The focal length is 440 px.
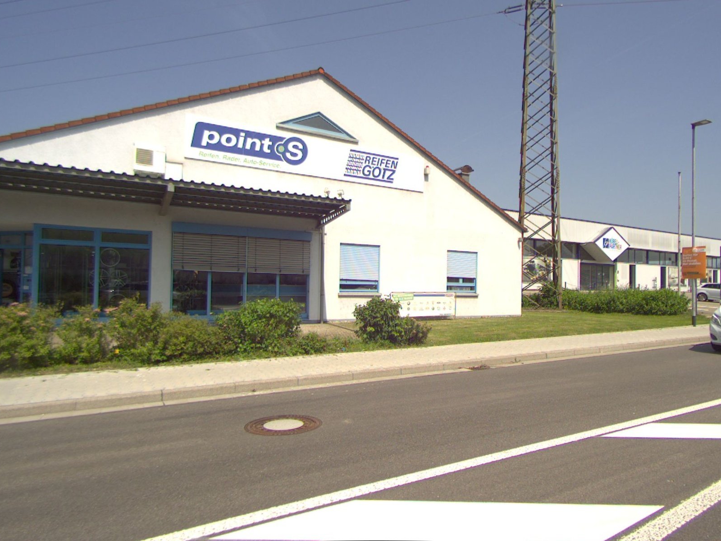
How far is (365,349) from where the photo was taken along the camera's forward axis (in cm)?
967

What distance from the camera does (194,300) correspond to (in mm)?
17380

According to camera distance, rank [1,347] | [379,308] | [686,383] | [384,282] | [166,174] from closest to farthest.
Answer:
1. [686,383]
2. [1,347]
3. [379,308]
4. [166,174]
5. [384,282]

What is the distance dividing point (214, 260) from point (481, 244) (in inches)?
451

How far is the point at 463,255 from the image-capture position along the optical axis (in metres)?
19.2

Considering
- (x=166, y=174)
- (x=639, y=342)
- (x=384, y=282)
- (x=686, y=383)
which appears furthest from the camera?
(x=384, y=282)

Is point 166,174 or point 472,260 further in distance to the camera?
point 472,260

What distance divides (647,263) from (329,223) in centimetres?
4591

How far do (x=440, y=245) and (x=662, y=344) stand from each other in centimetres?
894

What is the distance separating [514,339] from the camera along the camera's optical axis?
1154 cm

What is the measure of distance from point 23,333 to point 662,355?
40.8ft

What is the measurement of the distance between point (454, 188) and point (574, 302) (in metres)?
12.0

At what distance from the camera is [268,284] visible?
15.7 meters

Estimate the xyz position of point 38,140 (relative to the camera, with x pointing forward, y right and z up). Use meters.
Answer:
(12.22, -8.54, 3.32)

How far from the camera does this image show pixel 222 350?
898 cm

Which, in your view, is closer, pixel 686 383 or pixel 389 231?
pixel 686 383

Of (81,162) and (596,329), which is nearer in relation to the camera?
(81,162)

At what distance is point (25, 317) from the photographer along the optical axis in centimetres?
747

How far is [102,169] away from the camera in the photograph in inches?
423

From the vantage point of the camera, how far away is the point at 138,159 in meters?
13.0

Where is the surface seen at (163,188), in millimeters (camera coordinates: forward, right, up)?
(11971, -5196, 2072)

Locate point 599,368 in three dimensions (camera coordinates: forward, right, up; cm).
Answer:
(819, 451, -178)

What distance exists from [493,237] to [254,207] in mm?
10952
